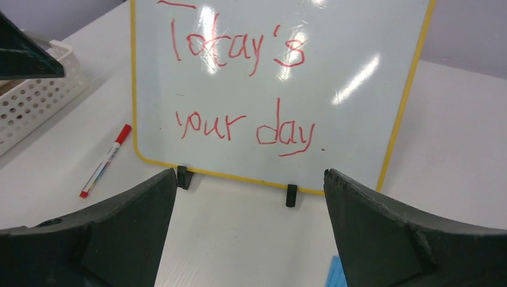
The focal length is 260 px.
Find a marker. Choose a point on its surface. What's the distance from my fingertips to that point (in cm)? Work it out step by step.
Where the fingertips would meet: pixel (249, 173), depth: about 15.0 cm
Marker: pixel (101, 168), depth: about 40.5 cm
Ahead = object depth - fingertip depth = 40.5 - 15.0 = 25.5 cm
Right of the fingertips: about -23.6 cm
Down from the fingertips: about 2.2 cm
Total distance = sqrt(ahead^2 + right^2 + down^2) = sqrt(25.5^2 + (-23.6)^2 + 2.2^2) = 34.8 cm
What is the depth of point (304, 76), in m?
0.307
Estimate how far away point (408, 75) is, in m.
0.286
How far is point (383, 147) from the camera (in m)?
0.312
